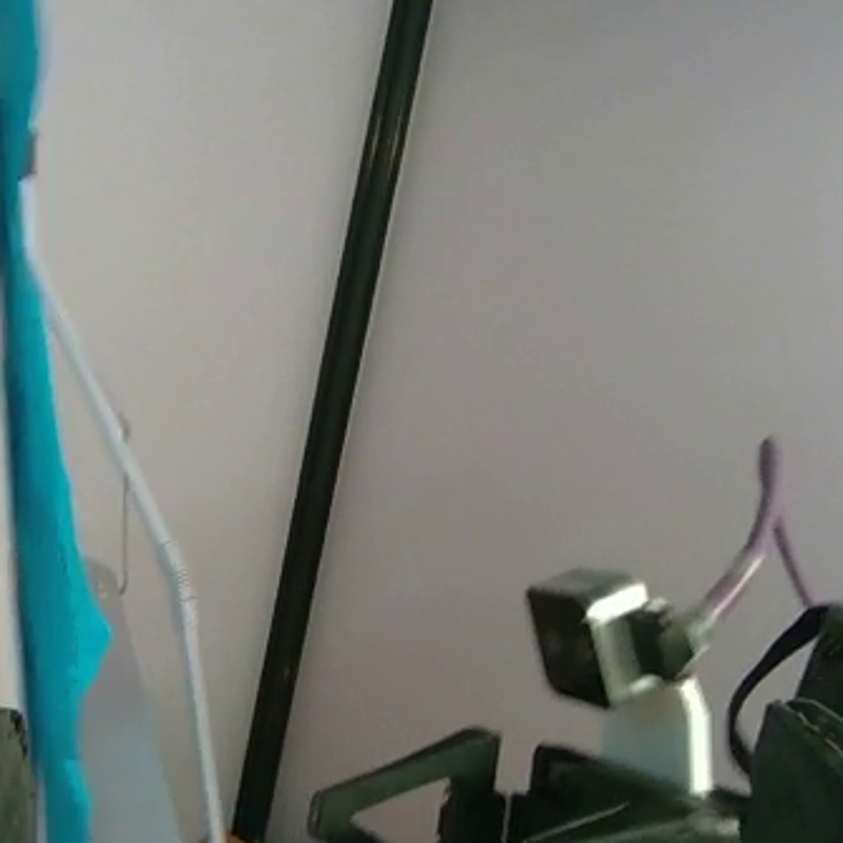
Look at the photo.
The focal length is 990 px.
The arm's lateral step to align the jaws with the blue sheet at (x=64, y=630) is fifty millimetres left.
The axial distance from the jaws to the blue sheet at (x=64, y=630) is fifty-one millimetres.
